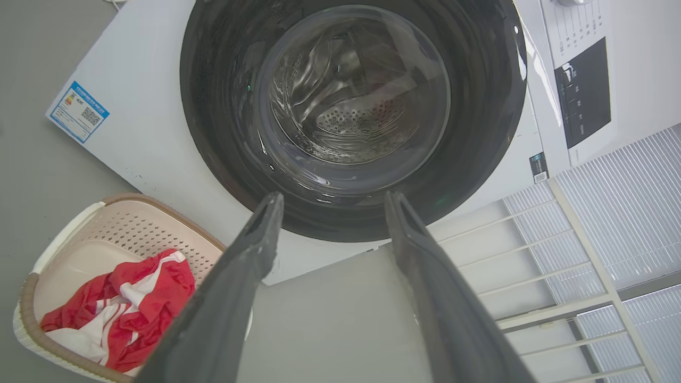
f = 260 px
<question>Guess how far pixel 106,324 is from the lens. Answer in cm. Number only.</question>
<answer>36.3</answer>
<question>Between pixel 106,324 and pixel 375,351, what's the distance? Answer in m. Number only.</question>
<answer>1.003</answer>
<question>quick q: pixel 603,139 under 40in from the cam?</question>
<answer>Yes.</answer>
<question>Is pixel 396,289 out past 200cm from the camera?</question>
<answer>No.</answer>
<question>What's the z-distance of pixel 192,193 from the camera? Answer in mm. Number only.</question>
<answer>537</answer>
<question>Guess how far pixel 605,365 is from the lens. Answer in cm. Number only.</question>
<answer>150.2</answer>
